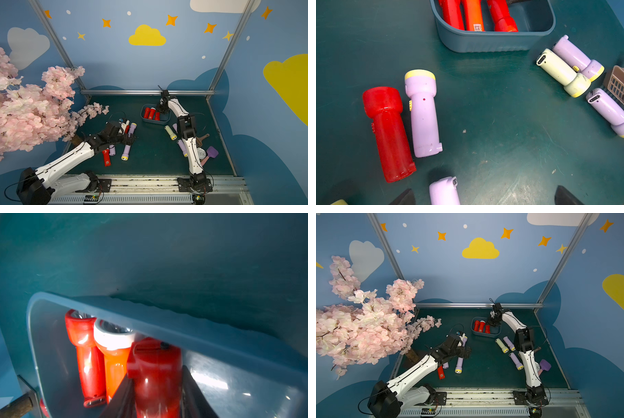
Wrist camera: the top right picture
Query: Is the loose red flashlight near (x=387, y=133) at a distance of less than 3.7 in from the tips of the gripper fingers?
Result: No.
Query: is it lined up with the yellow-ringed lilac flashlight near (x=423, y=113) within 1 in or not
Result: No.
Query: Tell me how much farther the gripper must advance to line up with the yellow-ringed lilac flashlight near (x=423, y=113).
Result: Around 10.8 cm.
